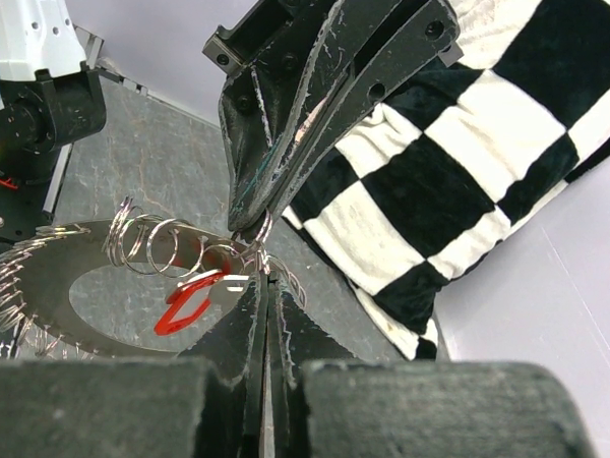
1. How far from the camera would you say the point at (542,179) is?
Roughly 70.3 centimeters.
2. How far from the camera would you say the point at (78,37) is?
Roughly 65.3 centimeters.
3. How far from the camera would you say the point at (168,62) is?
Roughly 73.4 centimeters.
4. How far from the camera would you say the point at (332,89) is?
Roughly 17.7 centimeters.
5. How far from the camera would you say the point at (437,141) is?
Roughly 66.0 centimeters.
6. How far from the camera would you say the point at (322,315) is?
Roughly 66.8 centimeters.
